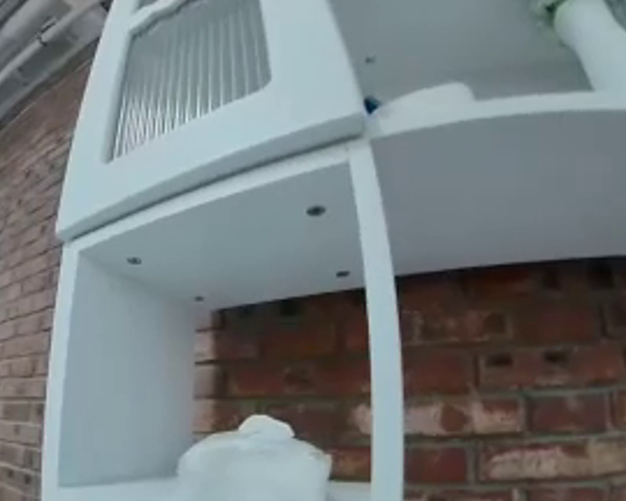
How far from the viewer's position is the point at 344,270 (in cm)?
39.6

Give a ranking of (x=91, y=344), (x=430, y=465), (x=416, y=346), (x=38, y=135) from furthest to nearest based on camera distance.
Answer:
(x=38, y=135)
(x=416, y=346)
(x=430, y=465)
(x=91, y=344)

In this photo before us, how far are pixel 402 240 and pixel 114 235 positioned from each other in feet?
0.91

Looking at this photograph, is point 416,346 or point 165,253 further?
point 416,346

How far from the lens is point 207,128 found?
0.28 meters

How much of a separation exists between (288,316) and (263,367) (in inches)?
3.46

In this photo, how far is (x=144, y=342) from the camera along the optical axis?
1.184ft

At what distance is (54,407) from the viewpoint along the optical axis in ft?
0.75

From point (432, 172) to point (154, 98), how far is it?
26.5cm

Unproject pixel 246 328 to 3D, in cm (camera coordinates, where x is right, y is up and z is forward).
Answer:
(-10.2, -12.0, 54.6)

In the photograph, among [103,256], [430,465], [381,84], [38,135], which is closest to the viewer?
[103,256]

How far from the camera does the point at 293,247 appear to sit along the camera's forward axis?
34.5 centimetres

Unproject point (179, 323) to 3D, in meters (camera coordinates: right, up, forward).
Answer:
(-0.176, -0.092, 0.442)

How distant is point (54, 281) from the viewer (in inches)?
28.75

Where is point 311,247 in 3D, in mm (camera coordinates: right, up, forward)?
(-1, 3, 347)

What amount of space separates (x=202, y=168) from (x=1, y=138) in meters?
1.69

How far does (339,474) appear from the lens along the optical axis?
42.1 centimetres

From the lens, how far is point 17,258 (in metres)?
0.83

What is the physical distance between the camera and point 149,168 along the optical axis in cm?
28.6

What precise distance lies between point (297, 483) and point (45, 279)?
2.919ft

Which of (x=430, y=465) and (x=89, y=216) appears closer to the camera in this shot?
(x=89, y=216)

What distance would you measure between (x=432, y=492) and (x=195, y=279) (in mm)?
399

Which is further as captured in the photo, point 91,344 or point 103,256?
point 103,256
